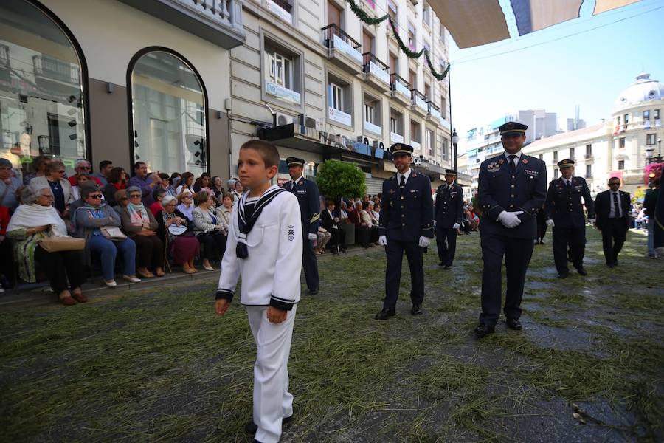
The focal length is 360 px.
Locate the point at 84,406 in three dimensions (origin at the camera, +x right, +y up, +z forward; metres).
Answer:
(-1.78, -1.33, 2.59)

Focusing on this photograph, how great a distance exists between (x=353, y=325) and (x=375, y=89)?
62.8 ft

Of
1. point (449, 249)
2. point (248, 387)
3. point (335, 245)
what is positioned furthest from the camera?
point (335, 245)

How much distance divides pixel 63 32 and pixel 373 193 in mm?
15089

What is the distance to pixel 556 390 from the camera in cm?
269

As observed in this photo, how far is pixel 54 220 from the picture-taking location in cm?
565

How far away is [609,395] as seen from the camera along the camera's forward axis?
260 centimetres

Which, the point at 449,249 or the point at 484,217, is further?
the point at 449,249

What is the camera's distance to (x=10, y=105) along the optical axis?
780 centimetres

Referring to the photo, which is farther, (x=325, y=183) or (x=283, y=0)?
(x=283, y=0)

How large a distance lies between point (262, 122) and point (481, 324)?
1118 cm

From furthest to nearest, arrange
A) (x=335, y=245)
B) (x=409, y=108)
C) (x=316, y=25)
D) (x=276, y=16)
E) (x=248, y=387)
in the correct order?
(x=409, y=108)
(x=316, y=25)
(x=276, y=16)
(x=335, y=245)
(x=248, y=387)

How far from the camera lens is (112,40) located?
9.10m

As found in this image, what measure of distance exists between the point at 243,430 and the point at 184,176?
25.5 feet

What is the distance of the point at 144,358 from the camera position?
11.1 ft

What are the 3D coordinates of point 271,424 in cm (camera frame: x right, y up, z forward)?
(-35, -119, 210)

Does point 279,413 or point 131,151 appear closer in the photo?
point 279,413

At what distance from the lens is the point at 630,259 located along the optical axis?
374 inches

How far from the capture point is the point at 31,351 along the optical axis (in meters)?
3.55

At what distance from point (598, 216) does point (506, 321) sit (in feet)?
20.7

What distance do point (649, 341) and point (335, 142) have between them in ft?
42.2

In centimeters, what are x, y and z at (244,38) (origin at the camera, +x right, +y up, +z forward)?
(-281, 589, 1153)

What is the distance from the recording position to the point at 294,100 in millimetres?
14914
